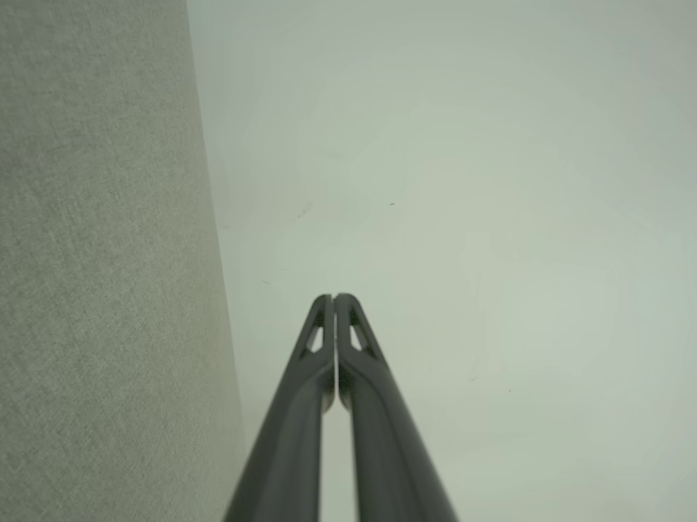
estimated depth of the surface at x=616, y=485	812 millimetres
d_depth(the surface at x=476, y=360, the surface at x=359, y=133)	148 millimetres
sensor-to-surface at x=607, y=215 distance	565 millimetres
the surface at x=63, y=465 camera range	150 millimetres
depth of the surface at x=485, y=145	526 millimetres
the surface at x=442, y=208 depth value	563 millimetres
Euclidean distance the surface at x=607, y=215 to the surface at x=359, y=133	399 millimetres
